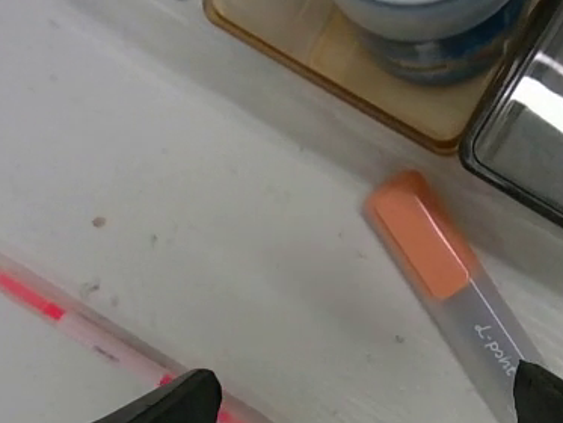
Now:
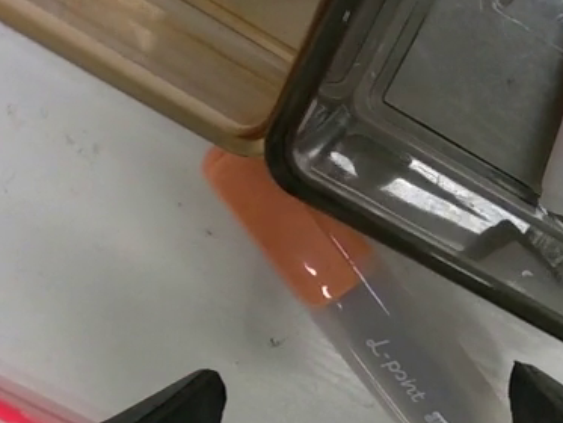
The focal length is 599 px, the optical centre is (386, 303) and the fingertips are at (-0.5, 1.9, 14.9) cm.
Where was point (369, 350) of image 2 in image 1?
[475, 334]
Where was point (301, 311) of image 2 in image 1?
[420, 312]
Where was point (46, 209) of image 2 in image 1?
[243, 237]
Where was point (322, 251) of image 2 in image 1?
[445, 258]
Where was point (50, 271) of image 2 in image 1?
[238, 283]
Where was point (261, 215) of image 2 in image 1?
[404, 235]
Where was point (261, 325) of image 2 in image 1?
[389, 325]
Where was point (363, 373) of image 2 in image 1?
[464, 362]
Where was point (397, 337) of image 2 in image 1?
[496, 324]
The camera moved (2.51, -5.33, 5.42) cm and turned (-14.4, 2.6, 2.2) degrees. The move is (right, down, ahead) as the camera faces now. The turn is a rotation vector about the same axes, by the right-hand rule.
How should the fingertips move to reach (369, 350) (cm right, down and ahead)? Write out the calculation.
Same point in image 1: (475, 334)
Lens distortion: small
Corrected for the turn = (475, 334) rotated by (14.4, -2.6, -2.2) degrees = (447, 179)
Shift in y = 179 - 350 = -171 px
Pixels from centre = 179 - 303 = -124 px
Depth = (focal length * move down - pixels from centre * move ahead) / shift = (599 * (-5.33) - (-124) * 5.42) / (-171) = (-3192.67 - (-672.08)) / (-171) = -2520.59 / (-171) = 14.7 cm
Right of the camera = (x - centre x) * depth / focal length = (369 - 386) * 14.7 / 599 = -0.4 cm
Down from the camera = (y - centre y) * depth / focal length = (350 - 303) * 14.7 / 599 = 1.2 cm
From the fingertips = (right, down, depth) - fingertips = (-0.4, 1.2, 14.7) - (-0.5, 1.9, 14.9) = (0.1, -0.7, -0.2) cm
Is that point where the fingertips would close? yes
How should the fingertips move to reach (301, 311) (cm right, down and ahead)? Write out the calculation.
Same point in image 1: (420, 312)
Lens distortion: small
Corrected for the turn = (420, 312) rotated by (14.4, -2.6, -2.2) degrees = (391, 158)
Shift in y = 158 - 311 = -153 px
Pixels from centre = 158 - 303 = -145 px
Depth = (focal length * move down - pixels from centre * move ahead) / shift = (599 * (-5.33) - (-145) * 5.42) / (-153) = (-3192.67 - (-785.9)) / (-153) = -2406.77 / (-153) = 15.7 cm
Right of the camera = (x - centre x) * depth / focal length = (301 - 386) * 15.7 / 599 = -2.2 cm
Down from the camera = (y - centre y) * depth / focal length = (311 - 303) * 15.7 / 599 = 0.2 cm
From the fingertips = (right, down, depth) - fingertips = (-2.2, 0.2, 15.7) - (-0.5, 1.9, 14.9) = (-1.7, -1.7, 0.8) cm
Is that point where the fingertips would close? no
